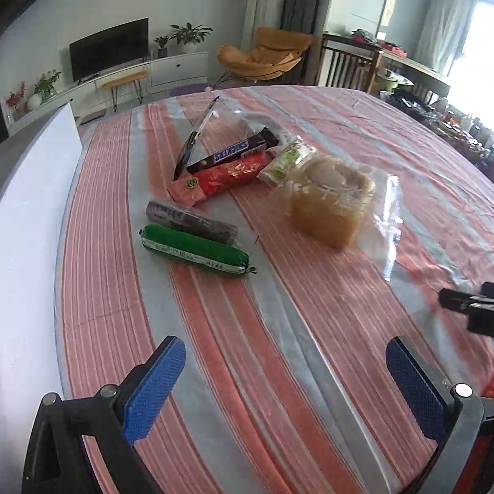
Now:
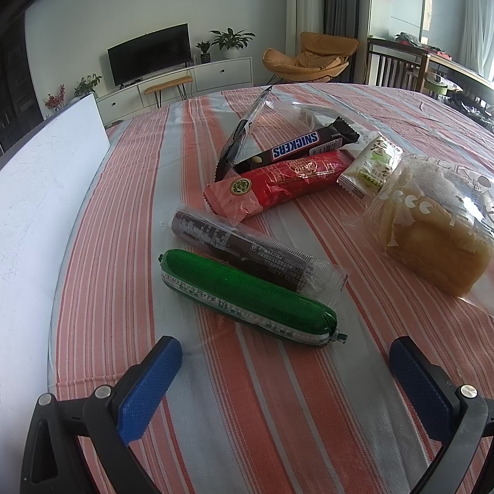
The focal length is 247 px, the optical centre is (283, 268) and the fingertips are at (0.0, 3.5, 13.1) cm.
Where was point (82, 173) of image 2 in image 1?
[65, 173]
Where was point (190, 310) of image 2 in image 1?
[161, 262]
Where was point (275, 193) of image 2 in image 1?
[214, 186]
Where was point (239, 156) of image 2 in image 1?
[191, 159]
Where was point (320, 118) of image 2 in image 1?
[253, 126]
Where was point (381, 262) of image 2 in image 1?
[285, 228]
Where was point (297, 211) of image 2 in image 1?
[230, 197]
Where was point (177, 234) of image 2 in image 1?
[149, 216]
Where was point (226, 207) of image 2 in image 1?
[183, 197]
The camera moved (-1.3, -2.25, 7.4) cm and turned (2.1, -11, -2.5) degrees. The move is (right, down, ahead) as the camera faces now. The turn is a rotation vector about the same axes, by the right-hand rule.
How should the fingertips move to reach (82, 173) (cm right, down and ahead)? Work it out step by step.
Match in image 1: (65, 173)
Lens distortion: too large to triangulate
Estimated depth ≈ 18.5 cm
Right of the camera ≈ -21.9 cm
Down from the camera ≈ -10.4 cm
Offset = (right, down, depth) − fingertips = (-21.9, -10.4, 18.5) − (0.0, 3.5, 13.1) = (-21.9, -13.9, 5.4) cm
Between the fingers? no
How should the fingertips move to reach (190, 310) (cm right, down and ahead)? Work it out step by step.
Match in image 1: (161, 262)
Lens distortion: too large to triangulate
Estimated depth ≈ 11.9 cm
Right of the camera ≈ -4.8 cm
Down from the camera ≈ 2.1 cm
Offset = (right, down, depth) − fingertips = (-4.8, 2.1, 11.9) − (0.0, 3.5, 13.1) = (-4.8, -1.4, -1.2) cm
Between the fingers? maybe
